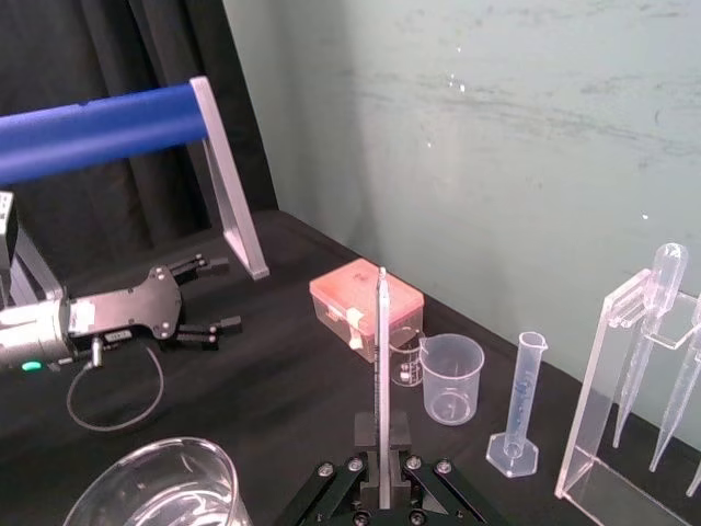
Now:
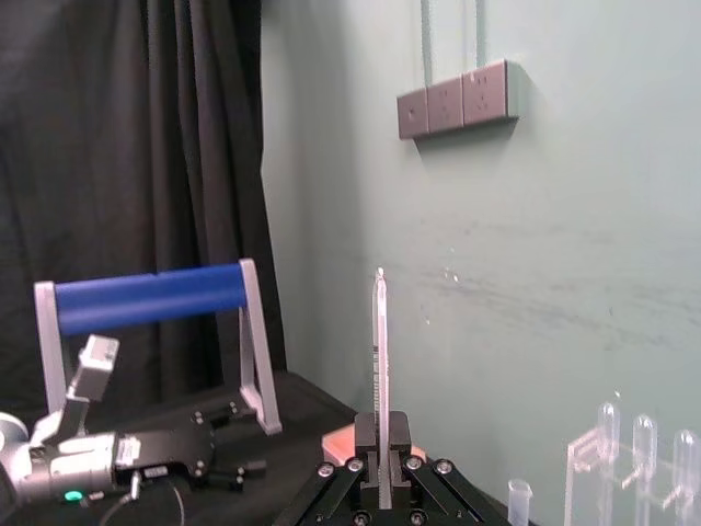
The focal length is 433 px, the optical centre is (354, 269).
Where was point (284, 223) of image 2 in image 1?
[257, 33]
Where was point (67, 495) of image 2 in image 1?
[24, 366]
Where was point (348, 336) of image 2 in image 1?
[342, 167]
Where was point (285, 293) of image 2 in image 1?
[270, 122]
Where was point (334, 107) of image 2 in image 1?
out of view
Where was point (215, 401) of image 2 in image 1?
[198, 247]
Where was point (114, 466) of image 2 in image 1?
[67, 334]
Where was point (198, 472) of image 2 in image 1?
[164, 334]
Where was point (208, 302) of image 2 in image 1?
[159, 136]
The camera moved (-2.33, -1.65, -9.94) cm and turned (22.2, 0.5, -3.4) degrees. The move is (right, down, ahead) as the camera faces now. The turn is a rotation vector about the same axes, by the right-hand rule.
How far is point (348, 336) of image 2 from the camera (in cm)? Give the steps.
In image 1: (342, 167)
Lens distortion: small
Without the rotation = (342, 167) rotated by (-22.2, -0.5, 3.4) degrees = (339, 336)
Shift in x = 339 − 348 = -9 px, too small to triangulate
Estimated depth ≈ 125.4 cm
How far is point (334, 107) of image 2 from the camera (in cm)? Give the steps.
In image 1: out of view, so can't triangulate
Estimated depth ≈ 113.4 cm
